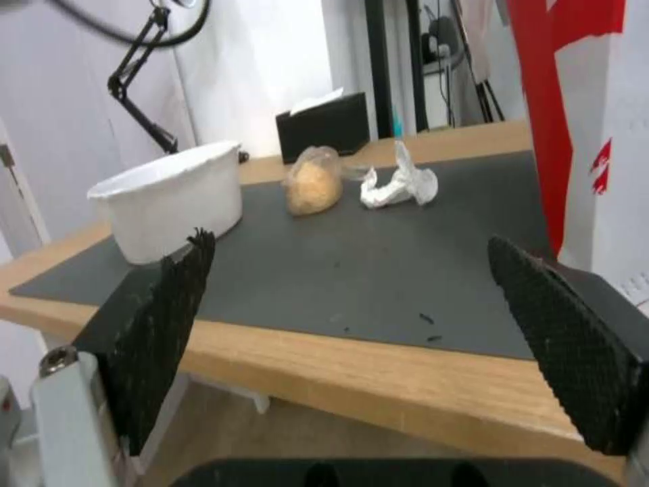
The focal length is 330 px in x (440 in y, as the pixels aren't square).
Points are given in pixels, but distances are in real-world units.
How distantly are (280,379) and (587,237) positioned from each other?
0.224m

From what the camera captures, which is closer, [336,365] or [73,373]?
[73,373]

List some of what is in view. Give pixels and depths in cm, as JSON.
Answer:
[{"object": "bowl", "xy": [169, 199], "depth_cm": 44.8}, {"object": "crumpled tissue", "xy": [399, 185], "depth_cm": 44.8}]

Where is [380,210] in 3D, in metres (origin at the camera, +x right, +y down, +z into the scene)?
(0.076, -0.034, 0.458)

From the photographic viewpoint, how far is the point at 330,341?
274mm

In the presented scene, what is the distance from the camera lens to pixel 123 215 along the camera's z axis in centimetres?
45.6

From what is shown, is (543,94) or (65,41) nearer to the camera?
(543,94)

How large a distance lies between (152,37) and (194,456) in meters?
1.048

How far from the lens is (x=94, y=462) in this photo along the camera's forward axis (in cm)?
5.8

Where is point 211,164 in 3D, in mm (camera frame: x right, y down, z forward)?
(-167, -85, 476)

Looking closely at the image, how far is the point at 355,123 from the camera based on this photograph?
0.831 m

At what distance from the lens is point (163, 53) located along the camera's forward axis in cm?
108.3

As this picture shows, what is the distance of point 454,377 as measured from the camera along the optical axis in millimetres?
218

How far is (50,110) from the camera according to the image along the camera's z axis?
39.93 inches

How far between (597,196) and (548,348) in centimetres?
14.7

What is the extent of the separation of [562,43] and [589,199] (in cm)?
7.3

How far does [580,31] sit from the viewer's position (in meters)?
0.187

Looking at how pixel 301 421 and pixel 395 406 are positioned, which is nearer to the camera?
pixel 395 406
